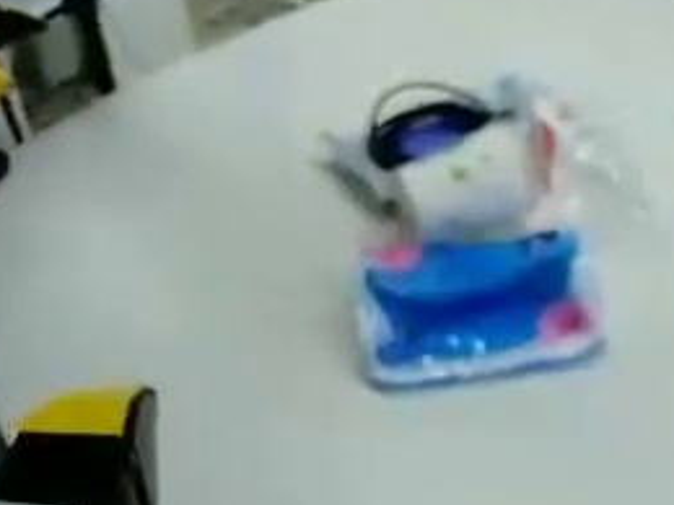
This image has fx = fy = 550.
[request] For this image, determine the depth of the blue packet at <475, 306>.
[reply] ~0.302 metres
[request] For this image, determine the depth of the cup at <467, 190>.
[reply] ~0.333 metres
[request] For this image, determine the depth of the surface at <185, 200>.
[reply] ~0.458 metres
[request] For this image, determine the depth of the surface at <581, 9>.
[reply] ~0.714 metres
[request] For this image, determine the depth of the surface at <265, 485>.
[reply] ~0.259 metres
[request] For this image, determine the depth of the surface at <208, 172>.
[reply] ~0.489 metres
